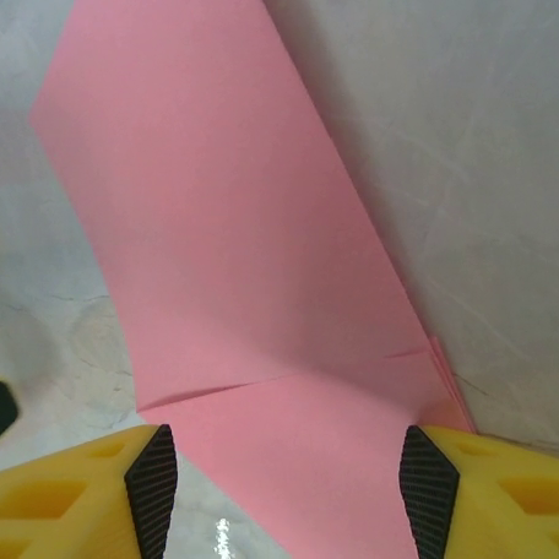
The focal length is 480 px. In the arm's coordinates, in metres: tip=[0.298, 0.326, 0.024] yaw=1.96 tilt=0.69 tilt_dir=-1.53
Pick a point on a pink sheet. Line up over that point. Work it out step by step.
Pink sheet: pixel (249, 273)
Going straight down, the gripper lands at: (333, 415)
Gap right in the picture ≈ -0.023 m
Gap up in the picture ≈ 0.029 m
Picture right, in the arm's axes = (cos(yaw), sin(yaw)) = (cos(1.96), sin(1.96)) = (-0.379, 0.925)
Picture up, in the arm's axes = (-sin(yaw), cos(yaw)) = (-0.925, -0.379)
Move = gap right × picture right + gap up × picture up = -0.023 × (-0.379, 0.925) + 0.029 × (-0.925, -0.379) = (-0.018, -0.032) m
Target = tip + move = (0.298, 0.326) + (-0.018, -0.032) = (0.280, 0.294) m
Distance to move = √((-0.018)² + (-0.032)²) = 0.037 m
Lined up to begin with (within 0.02 m)? 0.037 ≥ 0.02, so no
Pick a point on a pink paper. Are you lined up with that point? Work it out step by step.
Pink paper: pixel (311, 470)
Going straight down, the gripper lands at: (333, 415)
Gap right in the picture ≈ -0.007 m
Gap up in the picture ≈ -0.017 m
Picture right, in the arm's axes = (cos(yaw), sin(yaw)) = (cos(1.96), sin(1.96)) = (-0.379, 0.925)
Picture up, in the arm's axes = (-sin(yaw), cos(yaw)) = (-0.925, -0.379)
Move = gap right × picture right + gap up × picture up = -0.007 × (-0.379, 0.925) + (-0.017) × (-0.925, -0.379) = (0.018, 0.000) m
Target = tip + move = (0.298, 0.326) + (0.018, 0.000) = (0.316, 0.326) m
Distance to move = √(0.018² + 0.000²) = 0.018 m
Lined up (within 0.02 m)? 0.018 < 0.02, so yes
